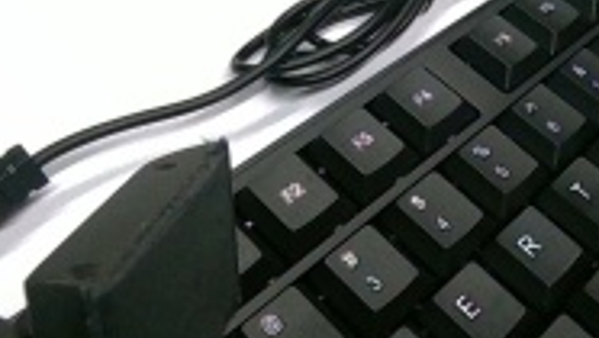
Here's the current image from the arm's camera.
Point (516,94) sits 159 millimeters from the camera.
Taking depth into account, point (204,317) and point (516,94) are 98 millimeters apart.
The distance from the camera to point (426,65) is 163 millimeters.
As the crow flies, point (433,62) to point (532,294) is 62 millimeters.
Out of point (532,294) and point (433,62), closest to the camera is point (532,294).
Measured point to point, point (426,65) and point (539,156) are 35 millimeters apart.
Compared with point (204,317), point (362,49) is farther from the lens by 90 millimeters.
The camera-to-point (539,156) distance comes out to 149 millimeters.
